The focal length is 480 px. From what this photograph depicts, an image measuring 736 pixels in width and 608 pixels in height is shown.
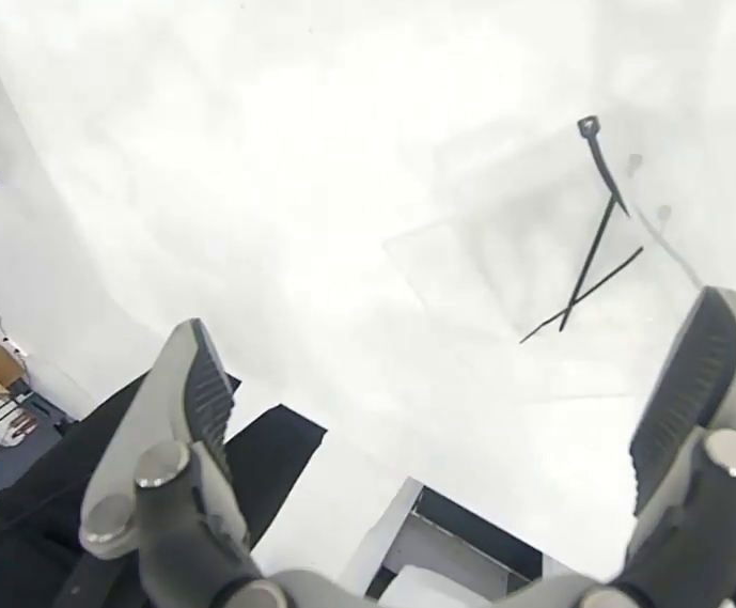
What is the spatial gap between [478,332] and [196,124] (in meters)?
0.186

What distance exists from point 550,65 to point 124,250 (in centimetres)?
36.0

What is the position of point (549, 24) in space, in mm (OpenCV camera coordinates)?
(59, -90, 142)

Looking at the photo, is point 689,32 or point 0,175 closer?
point 689,32

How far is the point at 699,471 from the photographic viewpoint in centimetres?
6.1

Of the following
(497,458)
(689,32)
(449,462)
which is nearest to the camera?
(689,32)

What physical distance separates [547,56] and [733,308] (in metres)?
0.110

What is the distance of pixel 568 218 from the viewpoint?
0.180 metres

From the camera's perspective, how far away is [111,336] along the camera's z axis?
278.0 cm

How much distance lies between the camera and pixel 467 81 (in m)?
0.168

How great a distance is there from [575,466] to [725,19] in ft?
0.802

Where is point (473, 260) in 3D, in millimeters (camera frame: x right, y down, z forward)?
(52, -21, 221)

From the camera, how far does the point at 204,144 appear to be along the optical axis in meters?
0.271

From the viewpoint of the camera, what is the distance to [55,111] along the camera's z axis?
0.325 meters

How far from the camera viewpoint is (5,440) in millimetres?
4596

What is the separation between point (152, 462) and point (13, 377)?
5.095 meters

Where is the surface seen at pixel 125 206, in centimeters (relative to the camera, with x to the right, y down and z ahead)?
(-16.5, -6.9, 36.0)

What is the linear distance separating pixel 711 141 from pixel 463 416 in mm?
219

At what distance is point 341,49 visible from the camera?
0.189 m

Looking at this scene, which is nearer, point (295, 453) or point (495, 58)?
point (495, 58)

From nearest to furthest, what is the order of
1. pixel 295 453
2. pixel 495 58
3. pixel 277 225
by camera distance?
pixel 495 58
pixel 277 225
pixel 295 453

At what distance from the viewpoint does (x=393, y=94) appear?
189mm

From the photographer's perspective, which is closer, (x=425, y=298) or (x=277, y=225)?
(x=425, y=298)
